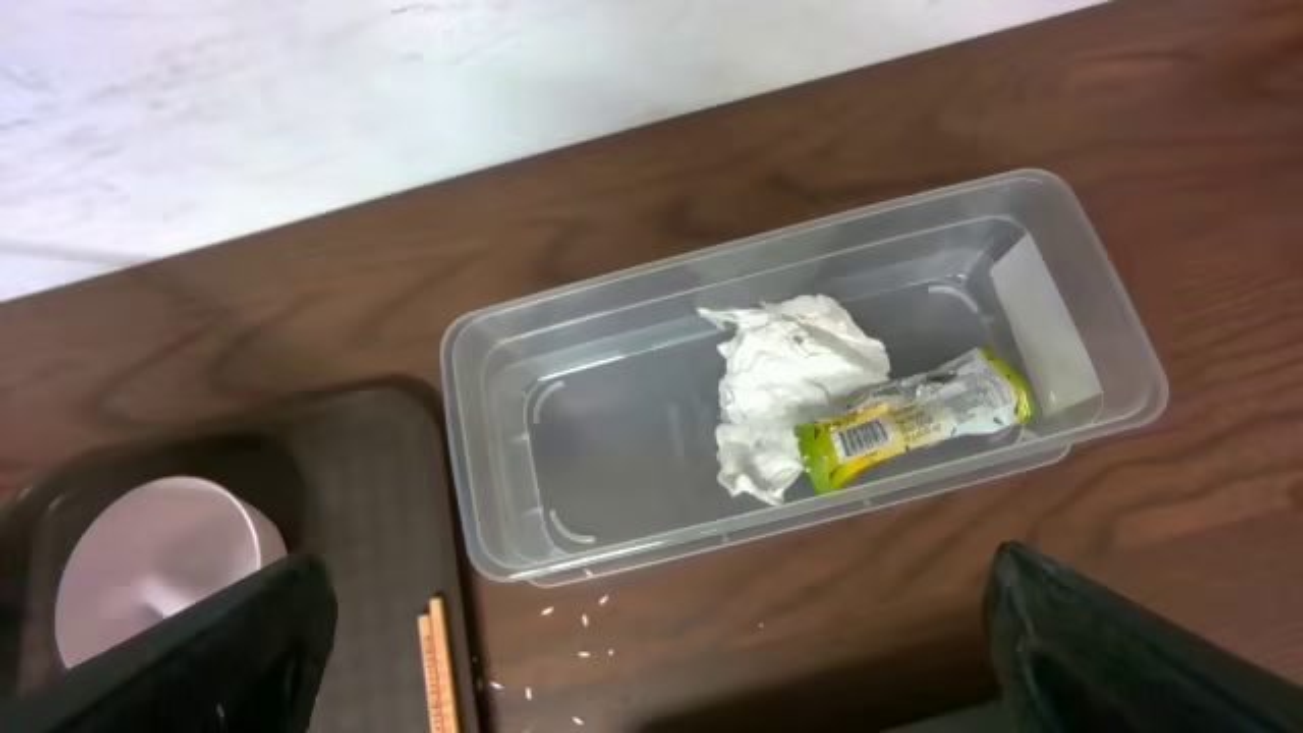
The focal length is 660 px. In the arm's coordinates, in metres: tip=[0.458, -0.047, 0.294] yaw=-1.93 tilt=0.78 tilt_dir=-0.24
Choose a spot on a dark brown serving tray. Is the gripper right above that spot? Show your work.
Dark brown serving tray: at (328, 459)
Going straight down, the gripper lands at: (708, 605)
Gap right in the image ≈ -0.241 m
Gap up in the image ≈ 0.086 m
Image right, in the arm's axes = (cos(yaw), sin(yaw)) = (cos(-1.93), sin(-1.93)) = (-0.352, -0.936)
Image up, in the arm's axes = (-sin(yaw), cos(yaw)) = (0.936, -0.352)
Move = gap right * image right + gap up * image up = -0.241 * (-0.352, -0.936) + 0.086 * (0.936, -0.352) = (0.165, 0.195) m
Target = tip + move = (0.458, -0.047) + (0.165, 0.195) = (0.623, 0.148) m
Length of the move = sqrt(0.165^2 + 0.195^2) = 0.255 m
Lined up (within 0.02 m)? 0.255 >= 0.02, so no
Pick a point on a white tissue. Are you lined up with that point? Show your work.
White tissue: at (803, 357)
Going straight down, the gripper lands at: (708, 605)
Gap right in the image ≈ 0.059 m
Gap up in the image ≈ 0.134 m
Image right, in the arm's axes = (cos(yaw), sin(yaw)) = (cos(-1.93), sin(-1.93)) = (-0.352, -0.936)
Image up, in the arm's axes = (-sin(yaw), cos(yaw)) = (0.936, -0.352)
Move = gap right * image right + gap up * image up = 0.059 * (-0.352, -0.936) + 0.134 * (0.936, -0.352) = (0.105, -0.102) m
Target = tip + move = (0.458, -0.047) + (0.105, -0.102) = (0.563, -0.149) m
Length of the move = sqrt(0.105^2 + (-0.102)^2) = 0.146 m
Lined up (within 0.02 m)? 0.146 >= 0.02, so no
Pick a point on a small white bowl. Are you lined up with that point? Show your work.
Small white bowl: at (178, 538)
Going straight down, the gripper lands at: (708, 605)
Gap right in the image ≈ -0.314 m
Gap up in the image ≈ 0.034 m
Image right, in the arm's axes = (cos(yaw), sin(yaw)) = (cos(-1.93), sin(-1.93)) = (-0.352, -0.936)
Image up, in the arm's axes = (-sin(yaw), cos(yaw)) = (0.936, -0.352)
Move = gap right * image right + gap up * image up = -0.314 * (-0.352, -0.936) + 0.034 * (0.936, -0.352) = (0.142, 0.282) m
Target = tip + move = (0.458, -0.047) + (0.142, 0.282) = (0.600, 0.235) m
Length of the move = sqrt(0.142^2 + 0.282^2) = 0.316 m
Lined up (within 0.02 m)? 0.316 >= 0.02, so no
